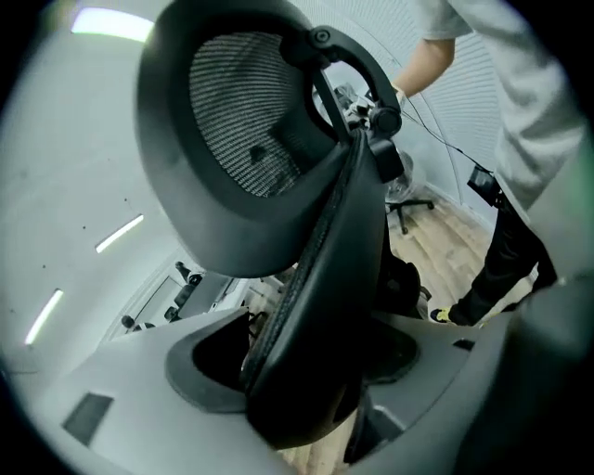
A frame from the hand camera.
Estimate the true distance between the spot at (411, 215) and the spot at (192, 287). 108.4 in
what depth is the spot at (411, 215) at 46.3 in
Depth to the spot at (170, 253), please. 125.6 in
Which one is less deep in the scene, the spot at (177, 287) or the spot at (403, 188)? the spot at (403, 188)
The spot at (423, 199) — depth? 40.7 in
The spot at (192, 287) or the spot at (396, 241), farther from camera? the spot at (192, 287)
